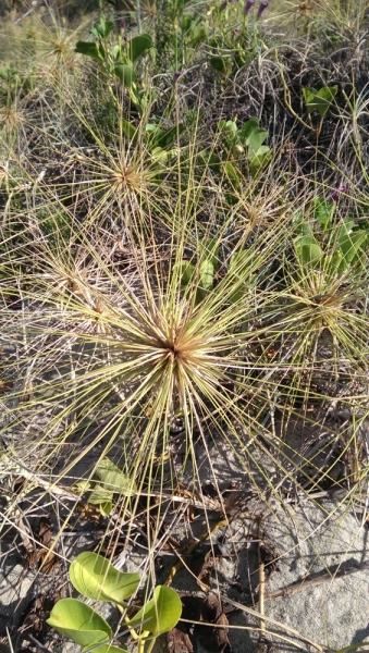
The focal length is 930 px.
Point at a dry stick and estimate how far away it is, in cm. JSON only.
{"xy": [261, 584], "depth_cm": 89.1}
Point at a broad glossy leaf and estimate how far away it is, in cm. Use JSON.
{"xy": [101, 579], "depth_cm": 83.9}
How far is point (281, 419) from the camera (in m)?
0.964
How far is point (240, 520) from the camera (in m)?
0.928
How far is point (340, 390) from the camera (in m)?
0.947
